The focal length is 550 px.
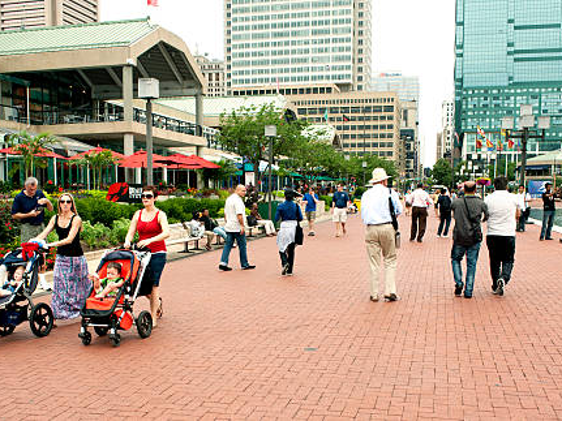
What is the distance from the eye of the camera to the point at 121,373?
5.19 m

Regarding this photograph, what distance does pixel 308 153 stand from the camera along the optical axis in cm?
3884

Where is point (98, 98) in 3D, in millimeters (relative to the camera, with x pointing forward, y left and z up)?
(40633, 13699, 8410)

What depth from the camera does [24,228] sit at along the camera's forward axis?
9469 millimetres

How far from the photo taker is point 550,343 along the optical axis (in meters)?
6.00

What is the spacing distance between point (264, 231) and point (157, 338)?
1420cm

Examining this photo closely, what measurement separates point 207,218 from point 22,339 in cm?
923

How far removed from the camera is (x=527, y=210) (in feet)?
73.0

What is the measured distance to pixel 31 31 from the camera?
37.8m

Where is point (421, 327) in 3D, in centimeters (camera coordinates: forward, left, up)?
(673, -172, -144)

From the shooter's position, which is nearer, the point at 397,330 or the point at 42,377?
the point at 42,377

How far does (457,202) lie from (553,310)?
2.14m

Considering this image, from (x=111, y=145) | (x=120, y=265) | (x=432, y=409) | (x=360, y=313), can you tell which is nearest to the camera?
(x=432, y=409)

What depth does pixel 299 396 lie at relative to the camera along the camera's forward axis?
454cm

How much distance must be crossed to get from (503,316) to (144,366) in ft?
15.5

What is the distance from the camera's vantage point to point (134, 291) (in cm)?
628

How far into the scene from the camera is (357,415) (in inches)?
164

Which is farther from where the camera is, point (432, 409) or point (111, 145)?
point (111, 145)

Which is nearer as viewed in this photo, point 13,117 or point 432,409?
point 432,409

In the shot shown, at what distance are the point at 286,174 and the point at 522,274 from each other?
85.7 feet

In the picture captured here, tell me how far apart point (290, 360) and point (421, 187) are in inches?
542

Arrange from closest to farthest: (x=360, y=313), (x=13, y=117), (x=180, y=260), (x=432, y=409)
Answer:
(x=432, y=409) → (x=360, y=313) → (x=180, y=260) → (x=13, y=117)

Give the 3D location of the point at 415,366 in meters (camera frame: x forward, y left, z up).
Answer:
(5.26, -1.29, -1.50)
